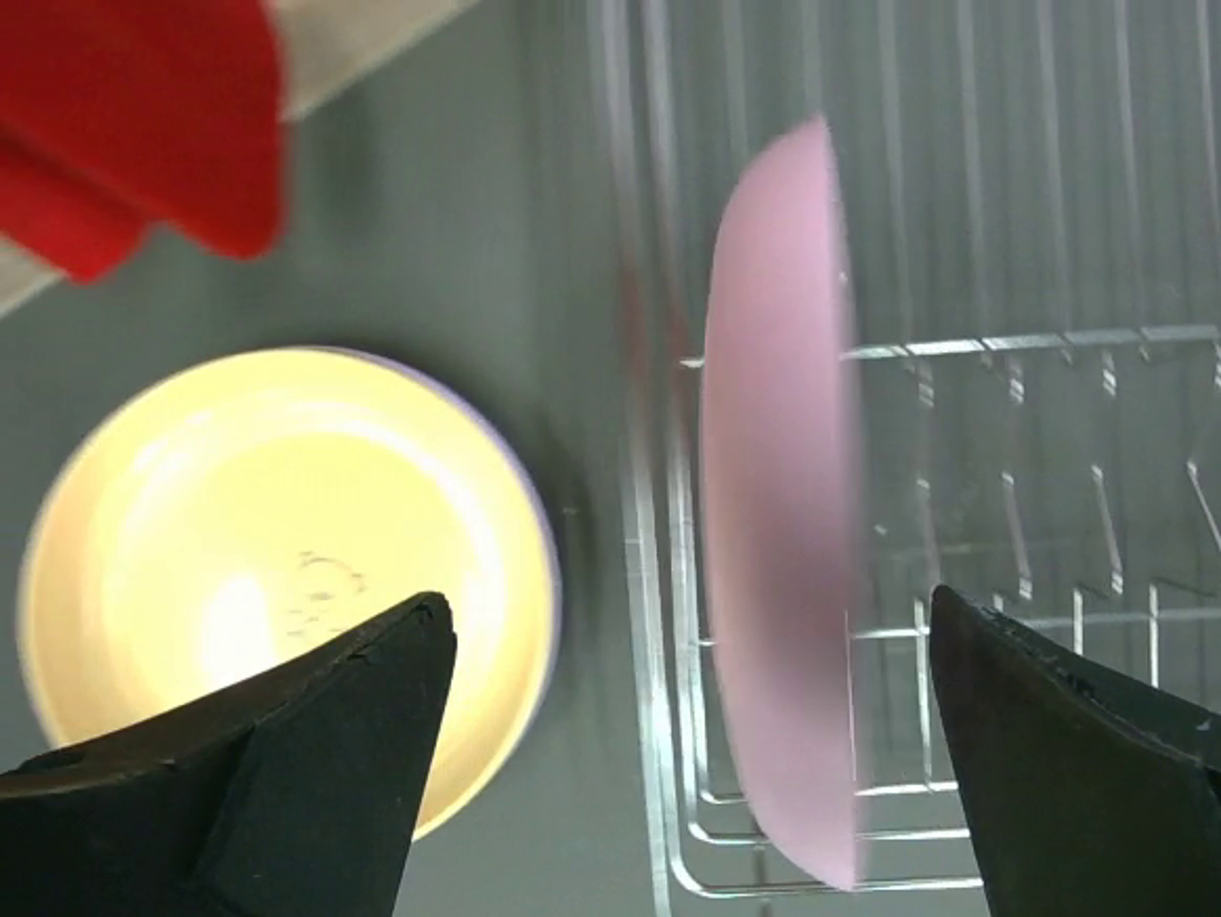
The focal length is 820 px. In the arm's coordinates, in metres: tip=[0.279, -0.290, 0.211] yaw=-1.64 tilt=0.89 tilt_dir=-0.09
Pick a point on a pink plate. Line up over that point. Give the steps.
Pink plate: pixel (779, 504)
Spot straight below the gripper: (684, 559)
Offset right in the image: about 0.017 m
Offset up in the image: about 0.018 m
Image right, in the arm's axes = (cos(yaw), sin(yaw)) = (cos(-1.64), sin(-1.64)) = (-0.069, -0.998)
Image up, in the arm's axes = (-sin(yaw), cos(yaw)) = (0.998, -0.069)
Move = offset right * image right + offset up * image up = 0.017 * (-0.069, -0.998) + 0.018 * (0.998, -0.069) = (0.017, -0.018) m
New position = tip + move = (0.279, -0.290) + (0.017, -0.018) = (0.296, -0.308) m
Length of the move = sqrt(0.017^2 + (-0.018)^2) = 0.025 m
Lined up to begin with (within 0.02 m)? 0.025 >= 0.02, so no
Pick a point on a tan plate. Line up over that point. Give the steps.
Tan plate: pixel (275, 588)
Spot straight below the gripper: (684, 559)
Offset right in the image: about -0.168 m
Offset up in the image: about -0.011 m
Image right, in the arm's axes = (cos(yaw), sin(yaw)) = (cos(-1.64), sin(-1.64)) = (-0.069, -0.998)
Image up, in the arm's axes = (-sin(yaw), cos(yaw)) = (0.998, -0.069)
Move = offset right * image right + offset up * image up = -0.168 * (-0.069, -0.998) + (-0.011) * (0.998, -0.069) = (0.001, 0.168) m
New position = tip + move = (0.279, -0.290) + (0.001, 0.168) = (0.280, -0.122) m
Length of the move = sqrt(0.001^2 + 0.168^2) = 0.168 m
Lined up to begin with (within 0.02 m)? 0.168 >= 0.02, so no
